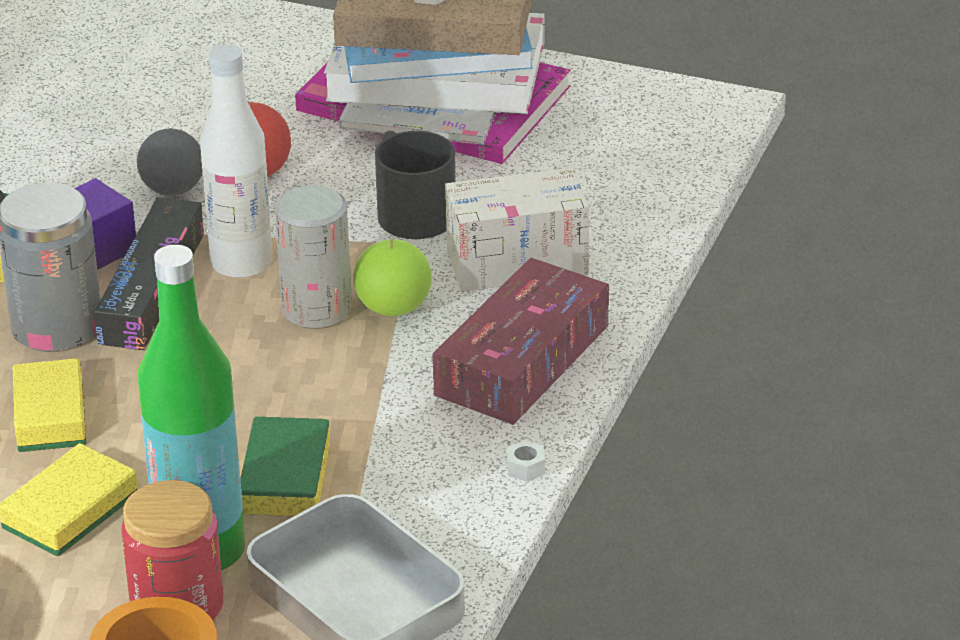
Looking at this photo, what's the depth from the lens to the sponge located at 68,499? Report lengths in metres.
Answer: 2.56 m
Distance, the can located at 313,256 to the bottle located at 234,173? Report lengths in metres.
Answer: 0.12 m
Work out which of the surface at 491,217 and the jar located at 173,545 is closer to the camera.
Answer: the jar located at 173,545
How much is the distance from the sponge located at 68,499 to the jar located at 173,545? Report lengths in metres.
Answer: 0.19 m
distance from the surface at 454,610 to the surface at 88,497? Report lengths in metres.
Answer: 0.34 m
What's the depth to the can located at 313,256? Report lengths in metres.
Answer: 2.74 m
